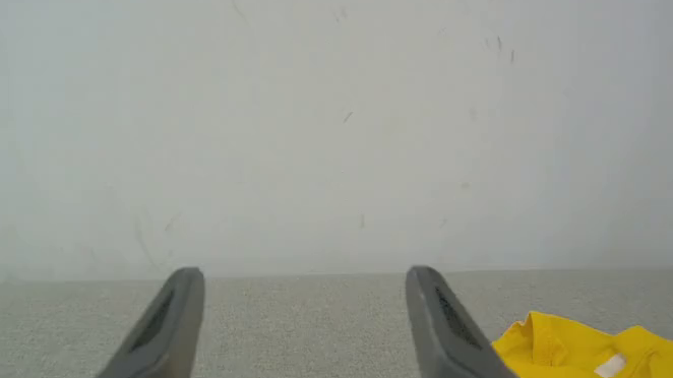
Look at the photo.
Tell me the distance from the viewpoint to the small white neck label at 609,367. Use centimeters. around 32.6 cm
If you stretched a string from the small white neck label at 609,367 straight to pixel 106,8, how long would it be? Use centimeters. around 52.6 cm
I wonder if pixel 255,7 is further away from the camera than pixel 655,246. no
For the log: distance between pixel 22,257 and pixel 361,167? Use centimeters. around 41.3 cm
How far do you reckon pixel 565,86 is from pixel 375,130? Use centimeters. around 23.2 cm
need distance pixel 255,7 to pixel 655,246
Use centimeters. around 63.4 cm
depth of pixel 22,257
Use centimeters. around 57.6 cm
